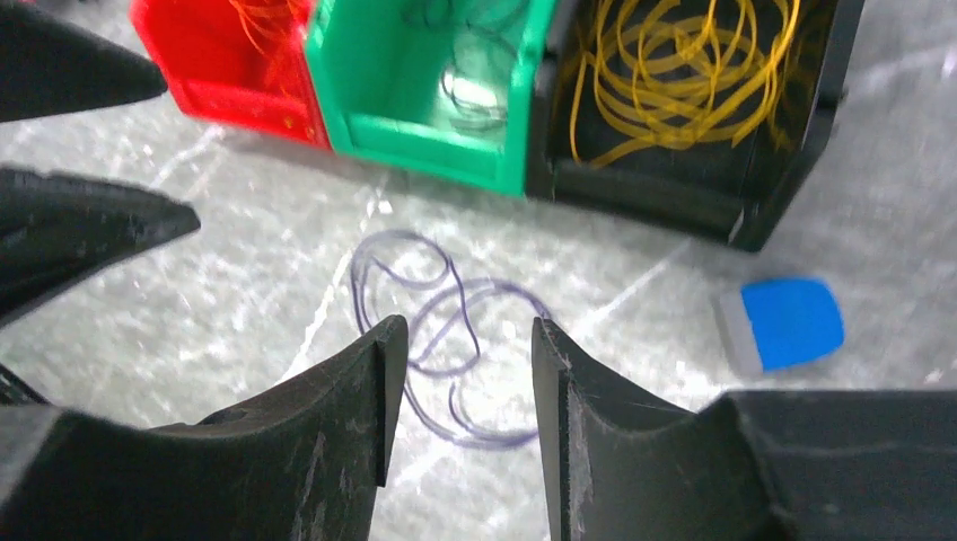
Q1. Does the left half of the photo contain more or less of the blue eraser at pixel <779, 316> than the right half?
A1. Less

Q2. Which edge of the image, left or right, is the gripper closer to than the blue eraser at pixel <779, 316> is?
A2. Left

